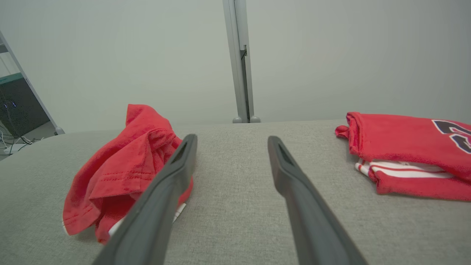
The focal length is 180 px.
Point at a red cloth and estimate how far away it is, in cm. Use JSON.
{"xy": [113, 177], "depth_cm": 14.5}
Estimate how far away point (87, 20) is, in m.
0.620
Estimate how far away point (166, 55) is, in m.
0.637
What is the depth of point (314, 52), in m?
0.549
